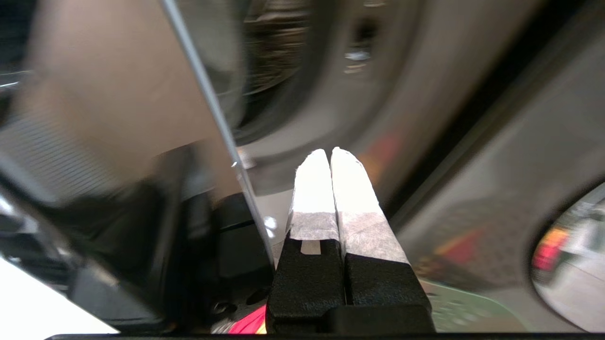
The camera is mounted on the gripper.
Q1. Find out if pixel (551, 185) is farther than 40 cm from the camera
[A] Yes
[B] No
A1. B

Q2. what is distance of pixel (389, 107) to the camera
[A] 29 cm
[B] 56 cm
[C] 15 cm
A2. A

Q3. I want to know how far pixel (551, 185) is from pixel (389, 107).
[A] 4 cm
[B] 2 cm
[C] 15 cm
[D] 8 cm
A3. C

Q4. Which is nearer to us in this shot, pixel (492, 216) or pixel (402, 213)?
[A] pixel (402, 213)
[B] pixel (492, 216)
A4. B

Q5. Along the viewing direction, how far away is pixel (505, 274)?
[A] 296 cm
[B] 74 cm
[C] 37 cm
[D] 148 cm
A5. C

